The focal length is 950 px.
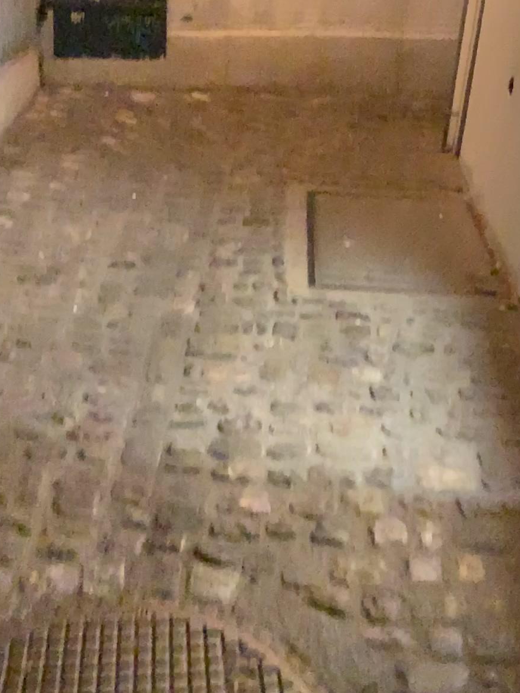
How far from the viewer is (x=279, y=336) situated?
269 cm

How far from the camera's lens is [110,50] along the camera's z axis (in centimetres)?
472

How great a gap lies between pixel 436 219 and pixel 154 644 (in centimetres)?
230

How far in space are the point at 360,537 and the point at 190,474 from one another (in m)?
0.41

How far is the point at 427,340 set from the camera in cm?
268

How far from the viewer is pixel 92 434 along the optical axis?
2215 mm

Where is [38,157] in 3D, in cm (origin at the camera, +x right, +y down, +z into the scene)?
(-91, -78, 389)

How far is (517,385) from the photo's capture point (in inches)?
97.3

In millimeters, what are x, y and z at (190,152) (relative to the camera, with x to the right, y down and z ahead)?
(-308, -858, 4154)

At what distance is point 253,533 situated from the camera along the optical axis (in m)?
1.94

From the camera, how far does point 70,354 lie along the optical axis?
99.2 inches

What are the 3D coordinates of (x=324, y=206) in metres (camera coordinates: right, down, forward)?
(0.25, -0.54, 3.62)

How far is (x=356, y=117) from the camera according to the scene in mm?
4931

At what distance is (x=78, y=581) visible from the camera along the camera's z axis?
179cm
